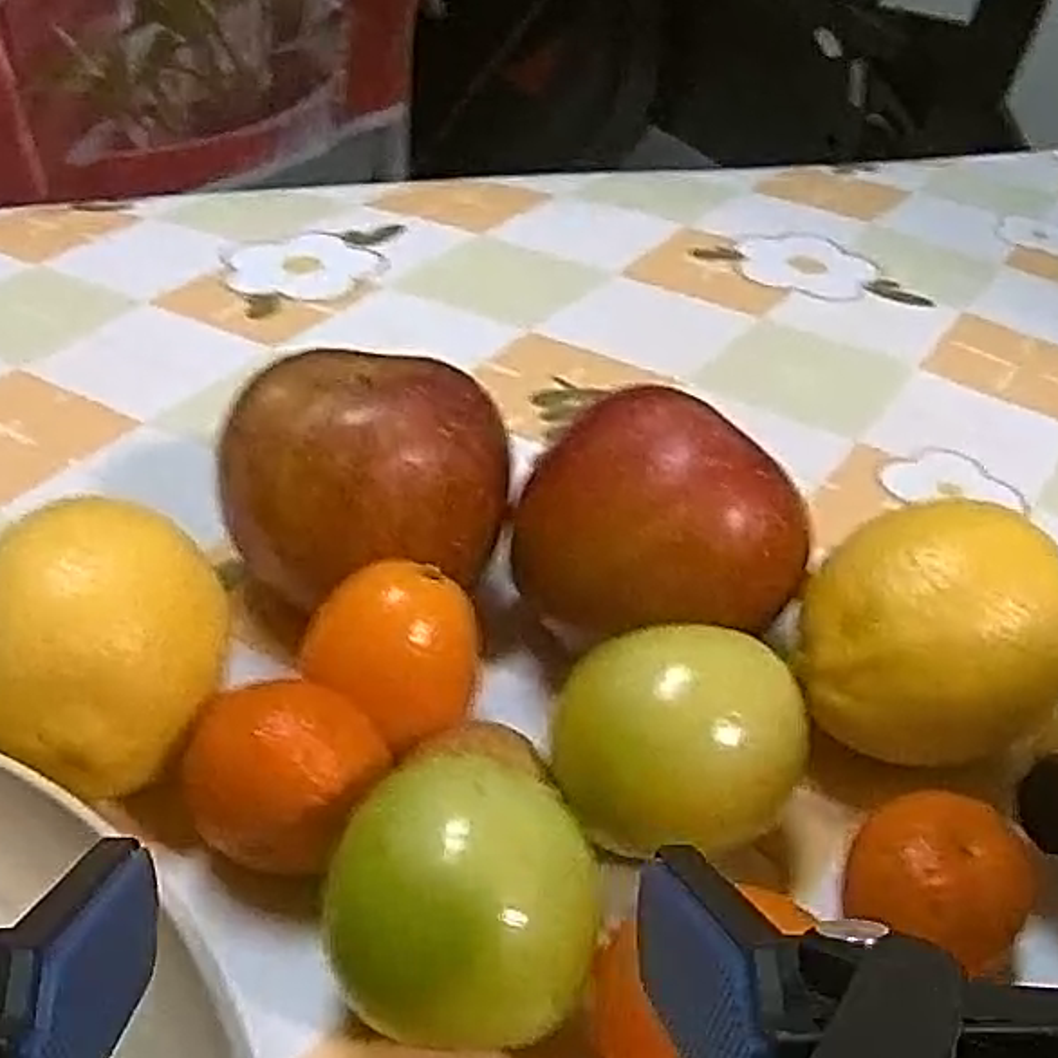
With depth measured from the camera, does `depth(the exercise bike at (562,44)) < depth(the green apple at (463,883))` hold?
No.

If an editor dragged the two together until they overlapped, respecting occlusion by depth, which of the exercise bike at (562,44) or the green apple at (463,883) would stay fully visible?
The green apple.

